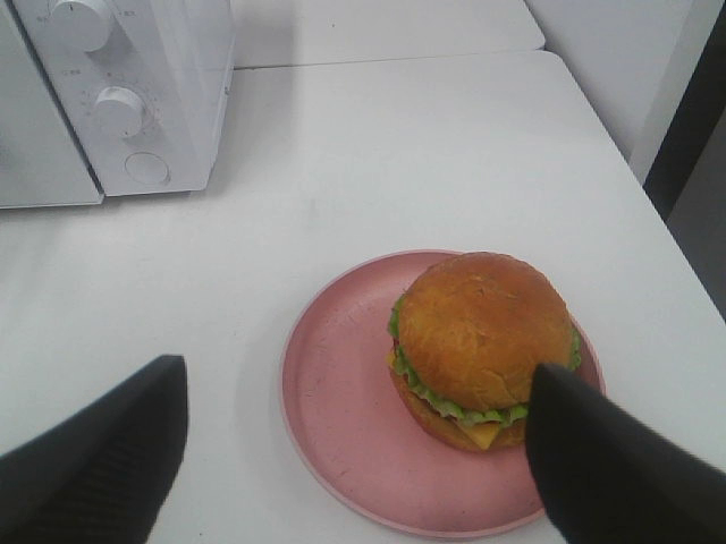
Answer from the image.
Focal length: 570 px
Q: Who is nearer to the camera, the burger located at (482, 346) or the pink plate located at (342, 397)?
A: Going with the burger.
Q: How far from the camera would you say the spot at (459, 88) is?
A: 65.4 centimetres from the camera.
Q: How far does the camera sit from the spot at (448, 107)?
A: Looks like 63.0 centimetres.
Q: Which is farther away in this picture, the spot at (479, 455) or the spot at (410, 269)?
A: The more distant is the spot at (410, 269).
Q: which one is more distant the spot at (42, 205) or the spot at (362, 65)
A: The spot at (362, 65) lies farther out.
